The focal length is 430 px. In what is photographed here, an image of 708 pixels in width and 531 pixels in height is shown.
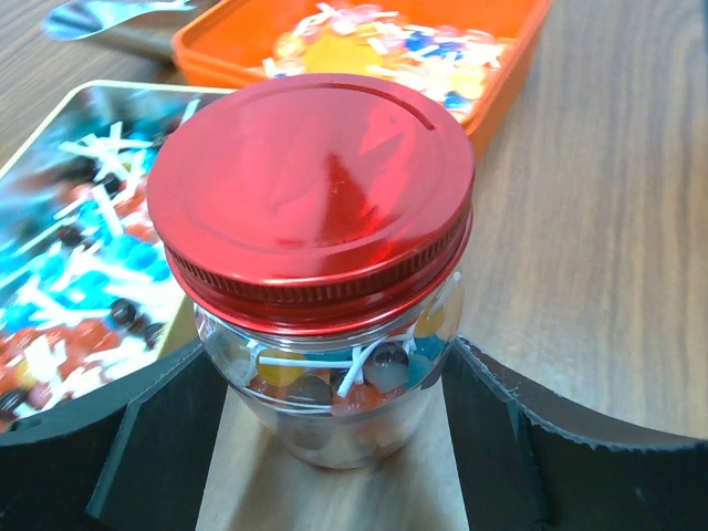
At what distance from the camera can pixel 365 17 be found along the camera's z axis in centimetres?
35.0

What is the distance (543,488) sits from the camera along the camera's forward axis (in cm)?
7.0

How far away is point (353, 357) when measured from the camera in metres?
0.089

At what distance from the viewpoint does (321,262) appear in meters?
0.065

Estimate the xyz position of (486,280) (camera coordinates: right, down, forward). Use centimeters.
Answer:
(6.4, 0.6, 22.2)

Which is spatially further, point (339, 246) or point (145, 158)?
point (145, 158)

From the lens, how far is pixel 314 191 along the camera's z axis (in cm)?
7.5

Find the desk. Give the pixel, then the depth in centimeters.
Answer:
(597, 221), 24.1 centimeters

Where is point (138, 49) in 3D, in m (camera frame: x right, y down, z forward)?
(-0.156, -0.154, 0.298)

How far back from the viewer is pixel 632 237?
0.234 m

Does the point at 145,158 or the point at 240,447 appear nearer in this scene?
the point at 240,447

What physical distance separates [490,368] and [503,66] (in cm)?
18.7

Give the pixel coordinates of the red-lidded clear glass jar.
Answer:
[315,188]

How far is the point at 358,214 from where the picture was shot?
0.071 metres

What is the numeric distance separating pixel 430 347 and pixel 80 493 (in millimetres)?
72

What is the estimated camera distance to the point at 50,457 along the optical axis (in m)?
0.059

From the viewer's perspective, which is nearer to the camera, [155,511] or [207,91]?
[155,511]

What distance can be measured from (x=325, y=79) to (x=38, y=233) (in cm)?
22.4

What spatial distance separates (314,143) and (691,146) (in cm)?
29.4
